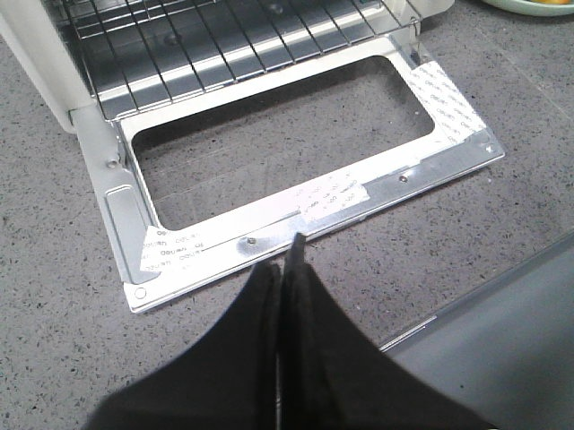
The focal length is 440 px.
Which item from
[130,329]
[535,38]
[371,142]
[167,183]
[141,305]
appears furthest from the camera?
[535,38]

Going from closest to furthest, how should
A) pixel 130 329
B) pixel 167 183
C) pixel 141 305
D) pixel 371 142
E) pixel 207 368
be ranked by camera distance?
1. pixel 207 368
2. pixel 141 305
3. pixel 130 329
4. pixel 167 183
5. pixel 371 142

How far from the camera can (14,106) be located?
0.385 m

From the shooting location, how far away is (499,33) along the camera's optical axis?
448 millimetres

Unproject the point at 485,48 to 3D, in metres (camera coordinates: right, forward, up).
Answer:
(0.195, 0.437, 0.144)

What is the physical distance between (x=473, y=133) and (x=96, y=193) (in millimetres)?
279

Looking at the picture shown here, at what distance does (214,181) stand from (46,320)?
151 mm

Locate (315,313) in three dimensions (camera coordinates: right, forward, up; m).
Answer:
(0.006, 0.091, -0.024)

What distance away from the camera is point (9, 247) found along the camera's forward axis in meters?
0.322

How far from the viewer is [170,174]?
1.169ft

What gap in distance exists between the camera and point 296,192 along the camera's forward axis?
31.3 centimetres

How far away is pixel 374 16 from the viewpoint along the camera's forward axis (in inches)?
15.39

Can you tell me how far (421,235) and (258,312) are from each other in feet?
0.882

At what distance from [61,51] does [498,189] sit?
33.7 cm

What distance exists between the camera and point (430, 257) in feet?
1.076

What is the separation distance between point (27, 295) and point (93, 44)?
0.201 m

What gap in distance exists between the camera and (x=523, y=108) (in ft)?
1.315

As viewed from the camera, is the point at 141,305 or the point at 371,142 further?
the point at 371,142

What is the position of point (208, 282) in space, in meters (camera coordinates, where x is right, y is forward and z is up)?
(-0.051, 0.284, -0.056)

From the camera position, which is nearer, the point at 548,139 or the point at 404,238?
the point at 404,238

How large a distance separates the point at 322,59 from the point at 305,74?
0.070 feet

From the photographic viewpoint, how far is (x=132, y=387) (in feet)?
0.200

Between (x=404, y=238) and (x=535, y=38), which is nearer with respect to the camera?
(x=404, y=238)
